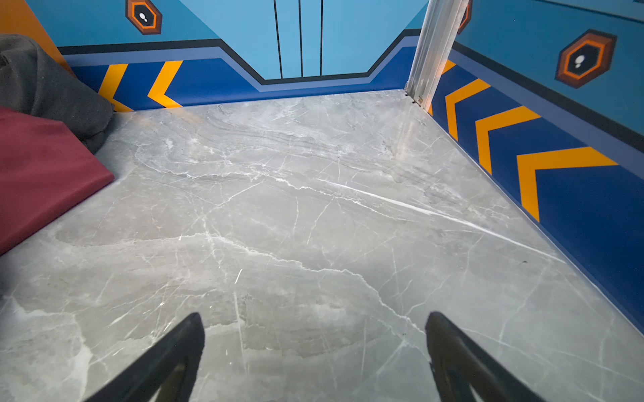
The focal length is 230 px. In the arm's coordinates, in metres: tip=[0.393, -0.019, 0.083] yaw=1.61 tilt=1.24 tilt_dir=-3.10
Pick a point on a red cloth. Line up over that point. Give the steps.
Red cloth: at (52, 173)
Going straight down, the gripper lands at: (313, 360)
Error right in the image ≈ -0.257 m
Error up in the image ≈ 0.143 m
Image right, in the arm's axes = (cos(yaw), sin(yaw)) = (cos(1.61), sin(1.61)) = (-0.039, 0.999)
Image up, in the arm's axes = (-sin(yaw), cos(yaw)) = (-0.999, -0.039)
Move = error right × image right + error up × image up = -0.257 × (-0.039, 0.999) + 0.143 × (-0.999, -0.039) = (-0.133, -0.262) m
Goal = tip + move = (0.393, -0.019) + (-0.133, -0.262) = (0.260, -0.281) m
Distance to move = √((-0.133)² + (-0.262)²) = 0.294 m
Lined up already (within 0.02 m)? 0.294 ≥ 0.02, so no
